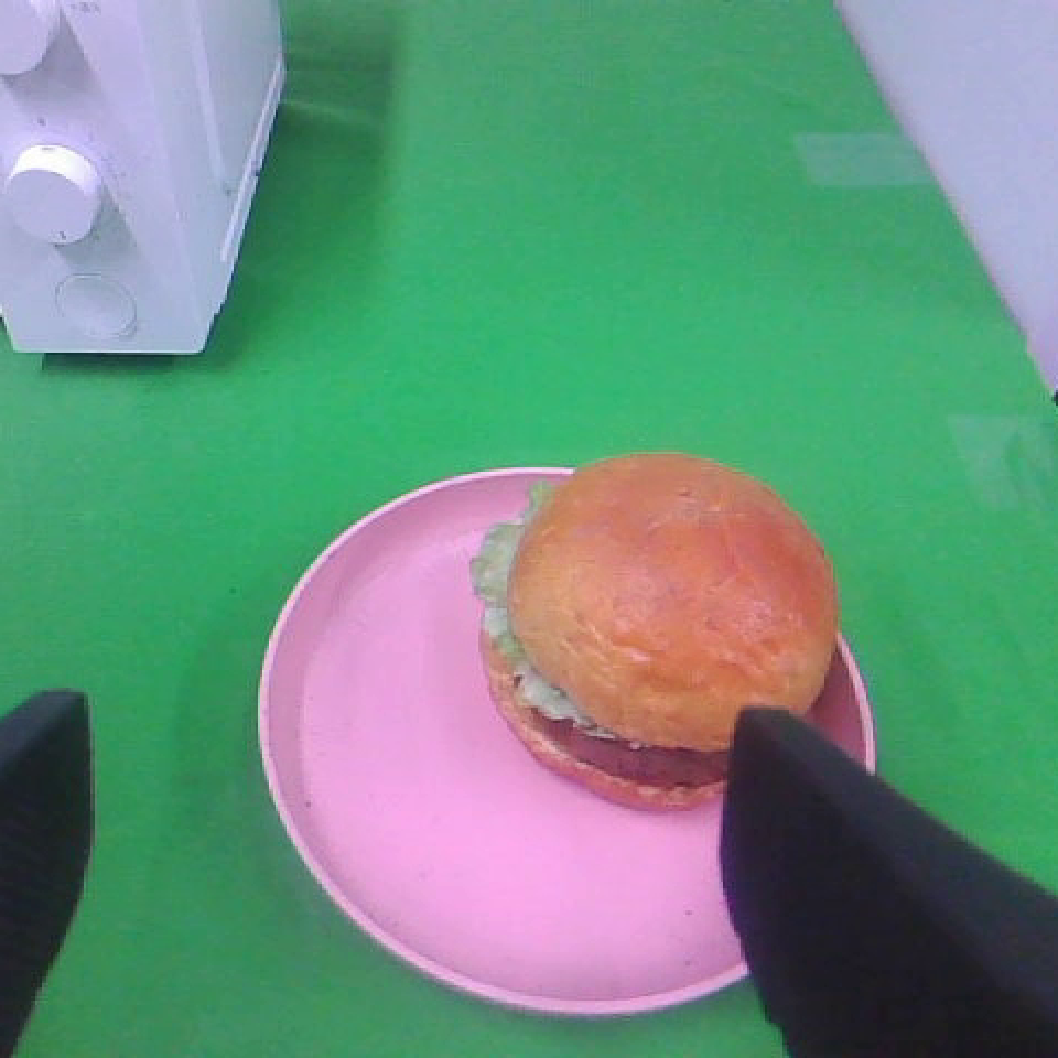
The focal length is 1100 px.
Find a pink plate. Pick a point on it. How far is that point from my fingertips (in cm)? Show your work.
Where the fingertips would meet: at (420, 775), depth ~ 12.0 cm
Pink plate: at (534, 893), depth ~ 34.9 cm
Forward = object depth - fingertip depth = 34.9 - 12.0 = 22.9 cm
Right of the fingertips ~ 3.6 cm
Down from the fingertips ~ 9.6 cm
Total distance = sqrt(forward**2 + right**2 + down**2) = sqrt(22.9**2 + 3.6**2 + 9.6**2) = 25.1 cm
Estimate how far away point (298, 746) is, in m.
0.38
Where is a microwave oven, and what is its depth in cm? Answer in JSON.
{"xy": [45, 159], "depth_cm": 43.6}
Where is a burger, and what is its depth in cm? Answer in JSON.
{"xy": [655, 594], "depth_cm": 31.9}
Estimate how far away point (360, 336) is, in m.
0.55
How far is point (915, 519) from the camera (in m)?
0.46
